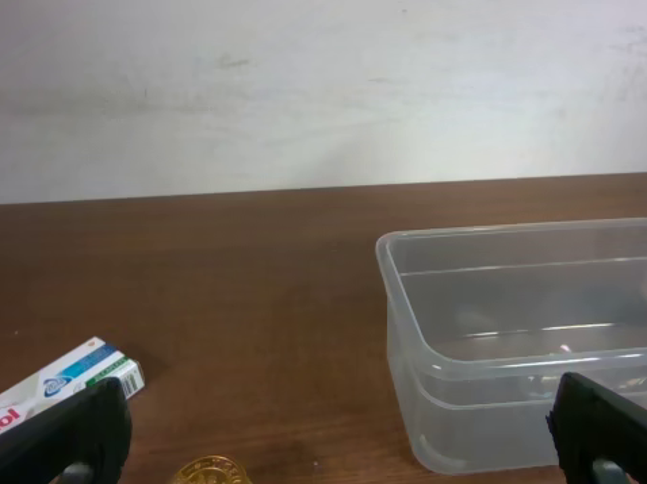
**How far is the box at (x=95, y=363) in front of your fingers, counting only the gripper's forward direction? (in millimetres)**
163 millimetres

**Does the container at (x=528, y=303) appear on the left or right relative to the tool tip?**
Right

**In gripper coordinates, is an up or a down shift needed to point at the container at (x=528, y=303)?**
Down

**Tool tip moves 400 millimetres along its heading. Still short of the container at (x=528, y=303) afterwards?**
No

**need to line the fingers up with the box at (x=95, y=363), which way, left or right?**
Left

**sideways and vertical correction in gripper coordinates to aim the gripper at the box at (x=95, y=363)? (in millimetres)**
Left: 172 millimetres, down: 134 millimetres

